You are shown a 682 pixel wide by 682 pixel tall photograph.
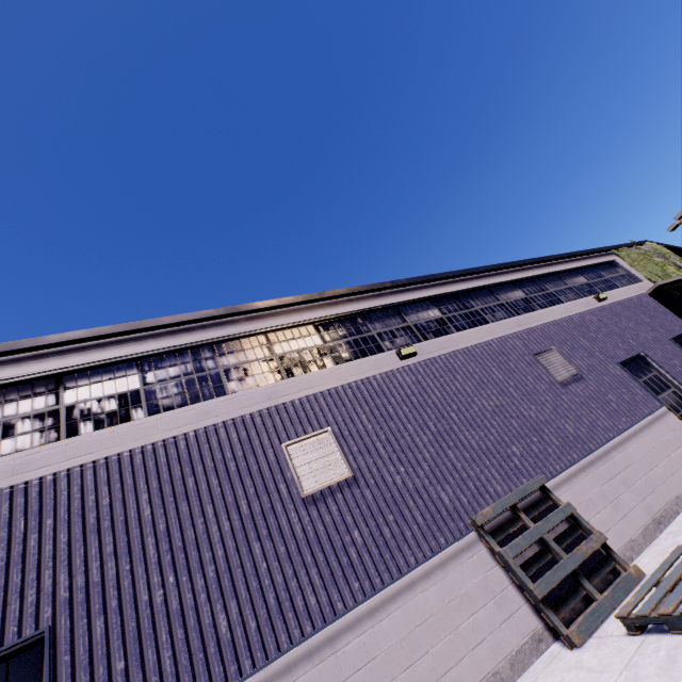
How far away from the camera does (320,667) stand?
4426mm

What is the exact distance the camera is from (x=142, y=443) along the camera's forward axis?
18.7 feet

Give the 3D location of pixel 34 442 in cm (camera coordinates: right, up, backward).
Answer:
(-494, -164, -550)

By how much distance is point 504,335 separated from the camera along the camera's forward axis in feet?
32.2

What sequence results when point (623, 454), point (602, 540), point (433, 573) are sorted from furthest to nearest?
point (623, 454), point (602, 540), point (433, 573)

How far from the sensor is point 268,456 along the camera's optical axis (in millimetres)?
6043

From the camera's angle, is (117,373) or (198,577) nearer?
(198,577)

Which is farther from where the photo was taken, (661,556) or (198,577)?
(661,556)

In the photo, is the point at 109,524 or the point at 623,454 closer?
the point at 109,524

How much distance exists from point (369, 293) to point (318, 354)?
2.70 m

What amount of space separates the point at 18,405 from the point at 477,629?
821cm

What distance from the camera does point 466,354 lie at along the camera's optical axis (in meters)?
8.92

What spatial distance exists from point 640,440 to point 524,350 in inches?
130

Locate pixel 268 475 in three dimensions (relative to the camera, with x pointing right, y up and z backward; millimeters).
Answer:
(-1248, -2305, -5832)

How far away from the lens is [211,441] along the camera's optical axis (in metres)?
5.99

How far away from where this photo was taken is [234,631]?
4.47 m

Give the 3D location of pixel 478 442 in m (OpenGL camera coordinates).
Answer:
(2.93, -2.16, -7.23)

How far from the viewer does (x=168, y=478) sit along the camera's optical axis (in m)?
5.46

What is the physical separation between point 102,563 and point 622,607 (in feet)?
22.8

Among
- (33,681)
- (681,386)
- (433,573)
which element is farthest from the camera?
(681,386)

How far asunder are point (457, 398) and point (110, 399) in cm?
712

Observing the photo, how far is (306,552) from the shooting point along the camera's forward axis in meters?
5.23

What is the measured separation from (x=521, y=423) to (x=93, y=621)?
823cm
